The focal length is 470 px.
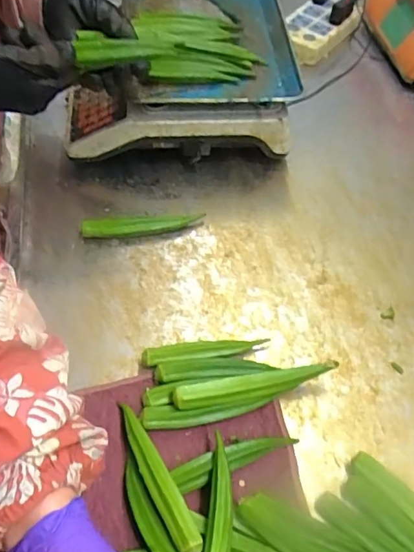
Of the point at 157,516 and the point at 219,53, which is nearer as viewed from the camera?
the point at 157,516

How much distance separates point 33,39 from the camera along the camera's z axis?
48.9 cm

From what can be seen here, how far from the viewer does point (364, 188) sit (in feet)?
2.147

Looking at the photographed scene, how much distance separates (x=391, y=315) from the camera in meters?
0.564

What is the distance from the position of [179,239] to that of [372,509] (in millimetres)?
376

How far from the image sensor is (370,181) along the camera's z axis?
2.174 feet

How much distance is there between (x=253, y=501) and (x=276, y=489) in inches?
1.91

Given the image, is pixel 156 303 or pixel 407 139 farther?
pixel 407 139

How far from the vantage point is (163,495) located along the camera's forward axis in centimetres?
38.8

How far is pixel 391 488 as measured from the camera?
0.429 meters

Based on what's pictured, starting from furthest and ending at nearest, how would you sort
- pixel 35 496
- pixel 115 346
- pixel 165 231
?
pixel 165 231, pixel 115 346, pixel 35 496

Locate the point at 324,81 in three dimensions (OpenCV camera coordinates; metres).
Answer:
(0.203, -0.332, 0.853)

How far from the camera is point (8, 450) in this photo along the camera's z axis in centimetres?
28.5

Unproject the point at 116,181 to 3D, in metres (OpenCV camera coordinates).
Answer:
(-0.126, -0.126, 0.652)

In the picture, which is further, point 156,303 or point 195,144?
point 195,144

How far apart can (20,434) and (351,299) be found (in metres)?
0.418

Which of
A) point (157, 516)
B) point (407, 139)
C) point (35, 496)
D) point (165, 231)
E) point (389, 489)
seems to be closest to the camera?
point (35, 496)

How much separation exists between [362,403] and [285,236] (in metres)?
0.228

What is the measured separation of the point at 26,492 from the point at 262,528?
0.680ft

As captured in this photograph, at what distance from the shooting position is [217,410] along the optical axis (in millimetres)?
459

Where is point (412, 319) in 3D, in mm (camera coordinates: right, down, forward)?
(243, 55, 561)

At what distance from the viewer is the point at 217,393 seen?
45.4 cm

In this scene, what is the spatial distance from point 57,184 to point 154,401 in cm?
34.3
